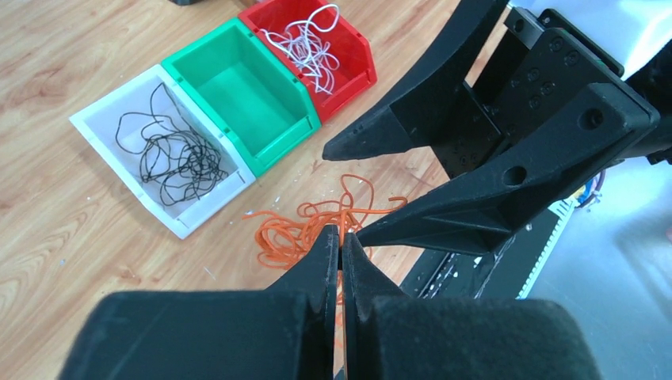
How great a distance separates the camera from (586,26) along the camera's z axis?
0.145 metres

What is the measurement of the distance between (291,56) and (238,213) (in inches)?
8.94

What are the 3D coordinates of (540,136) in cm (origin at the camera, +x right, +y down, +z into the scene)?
(7.9, -2.3, 13.6)

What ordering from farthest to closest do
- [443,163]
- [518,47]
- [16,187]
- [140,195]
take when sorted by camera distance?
1. [16,187]
2. [140,195]
3. [443,163]
4. [518,47]

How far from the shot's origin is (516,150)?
0.142m

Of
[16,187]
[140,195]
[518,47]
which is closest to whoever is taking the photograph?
[518,47]

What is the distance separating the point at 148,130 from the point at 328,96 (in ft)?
0.850

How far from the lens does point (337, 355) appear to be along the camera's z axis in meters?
0.091

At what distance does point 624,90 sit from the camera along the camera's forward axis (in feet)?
0.406

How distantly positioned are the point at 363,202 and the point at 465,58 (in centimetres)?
34.4

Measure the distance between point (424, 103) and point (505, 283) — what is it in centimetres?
42.2

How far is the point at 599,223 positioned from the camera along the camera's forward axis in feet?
1.881

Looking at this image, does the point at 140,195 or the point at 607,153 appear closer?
the point at 607,153

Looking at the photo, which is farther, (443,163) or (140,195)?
(140,195)

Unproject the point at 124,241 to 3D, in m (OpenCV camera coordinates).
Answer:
(-0.281, 0.061, 0.437)

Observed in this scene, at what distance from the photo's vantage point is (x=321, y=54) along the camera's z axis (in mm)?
513

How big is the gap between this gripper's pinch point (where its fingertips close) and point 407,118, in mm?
89

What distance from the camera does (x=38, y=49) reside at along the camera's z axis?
0.478m

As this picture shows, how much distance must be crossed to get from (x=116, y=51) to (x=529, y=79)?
1.844ft

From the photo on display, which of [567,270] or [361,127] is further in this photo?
[567,270]

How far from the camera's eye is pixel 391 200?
0.516 meters

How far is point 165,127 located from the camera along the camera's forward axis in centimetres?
47.1

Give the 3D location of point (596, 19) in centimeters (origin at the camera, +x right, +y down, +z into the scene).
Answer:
(10.6, -7.3, 14.1)

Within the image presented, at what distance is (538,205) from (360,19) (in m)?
0.537

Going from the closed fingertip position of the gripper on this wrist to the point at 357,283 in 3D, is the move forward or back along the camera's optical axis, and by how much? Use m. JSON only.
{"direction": "back", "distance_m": 0.062}

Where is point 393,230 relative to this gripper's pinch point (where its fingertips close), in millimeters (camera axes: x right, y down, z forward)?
(26, 0, 17)

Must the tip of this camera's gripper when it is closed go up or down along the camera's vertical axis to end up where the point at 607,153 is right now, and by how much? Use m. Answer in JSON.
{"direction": "up", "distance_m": 0.034}
